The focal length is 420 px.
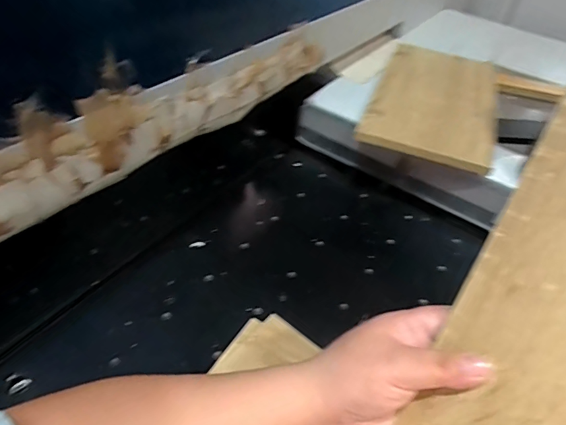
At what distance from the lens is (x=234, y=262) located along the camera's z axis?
1.948 ft

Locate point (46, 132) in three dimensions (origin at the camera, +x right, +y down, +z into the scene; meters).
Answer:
(-0.208, -0.070, 0.370)

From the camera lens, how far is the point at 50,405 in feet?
0.903

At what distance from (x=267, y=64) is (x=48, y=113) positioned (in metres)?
0.312

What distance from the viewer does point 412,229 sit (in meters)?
0.697

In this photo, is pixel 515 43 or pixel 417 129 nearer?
pixel 417 129

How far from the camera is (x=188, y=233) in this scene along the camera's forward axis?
2.108 feet

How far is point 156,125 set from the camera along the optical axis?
1.511 feet

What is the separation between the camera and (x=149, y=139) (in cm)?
46.1

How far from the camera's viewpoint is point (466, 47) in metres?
0.976

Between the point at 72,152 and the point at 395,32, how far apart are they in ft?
2.677

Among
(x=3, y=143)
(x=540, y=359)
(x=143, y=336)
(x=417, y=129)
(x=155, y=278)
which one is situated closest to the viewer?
(x=540, y=359)

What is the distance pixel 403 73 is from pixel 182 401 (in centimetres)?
66.9

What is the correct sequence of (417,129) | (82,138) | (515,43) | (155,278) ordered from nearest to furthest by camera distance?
(82,138)
(155,278)
(417,129)
(515,43)

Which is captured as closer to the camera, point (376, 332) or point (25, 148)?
point (376, 332)

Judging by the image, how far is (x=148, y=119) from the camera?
17.69 inches

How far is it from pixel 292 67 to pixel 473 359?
1.644ft

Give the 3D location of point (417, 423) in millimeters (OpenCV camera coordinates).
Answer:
(84, 132, 264)

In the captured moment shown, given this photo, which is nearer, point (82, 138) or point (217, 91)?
point (82, 138)

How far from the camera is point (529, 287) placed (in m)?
0.239

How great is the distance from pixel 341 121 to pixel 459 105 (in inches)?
7.67

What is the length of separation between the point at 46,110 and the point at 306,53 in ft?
1.319

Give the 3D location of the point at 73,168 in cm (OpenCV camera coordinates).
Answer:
(-20.0, -4.1, 40.1)
